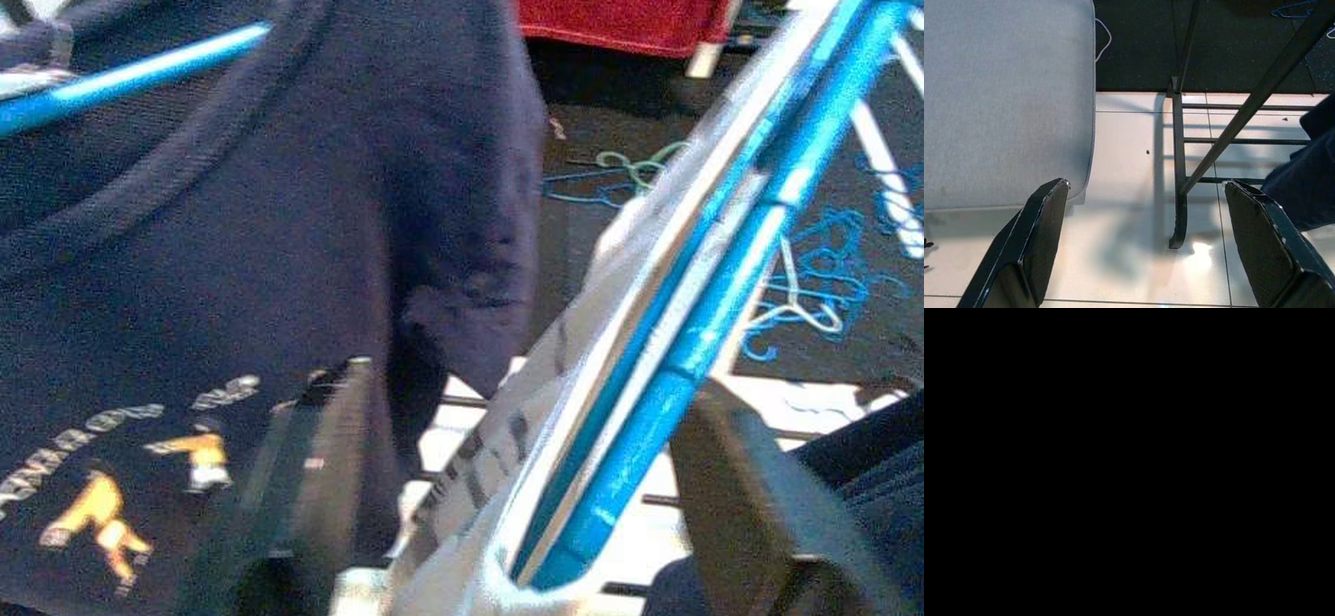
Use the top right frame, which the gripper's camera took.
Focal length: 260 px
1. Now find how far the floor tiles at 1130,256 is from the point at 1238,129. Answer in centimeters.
44.2 cm
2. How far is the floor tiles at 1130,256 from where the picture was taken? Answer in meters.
0.669 m
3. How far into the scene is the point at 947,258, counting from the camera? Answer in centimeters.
65.1 cm
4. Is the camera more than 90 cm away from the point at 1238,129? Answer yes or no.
No
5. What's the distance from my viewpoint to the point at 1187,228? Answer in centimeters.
69.7 cm
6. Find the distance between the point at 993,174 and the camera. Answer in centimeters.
38.3 cm
